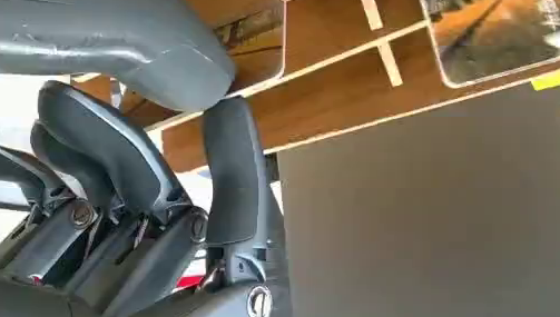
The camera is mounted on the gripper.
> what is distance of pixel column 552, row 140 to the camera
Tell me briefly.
Pixel column 552, row 140 is at a depth of 253 millimetres.
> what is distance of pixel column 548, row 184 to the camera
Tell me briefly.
Pixel column 548, row 184 is at a depth of 244 millimetres.
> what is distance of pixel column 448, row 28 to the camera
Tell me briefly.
Pixel column 448, row 28 is at a depth of 147 millimetres.
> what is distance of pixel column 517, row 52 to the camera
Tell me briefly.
Pixel column 517, row 52 is at a depth of 143 millimetres.
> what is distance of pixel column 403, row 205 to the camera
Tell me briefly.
Pixel column 403, row 205 is at a depth of 257 millimetres.
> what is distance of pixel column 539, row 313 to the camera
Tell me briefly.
Pixel column 539, row 313 is at a depth of 221 millimetres.
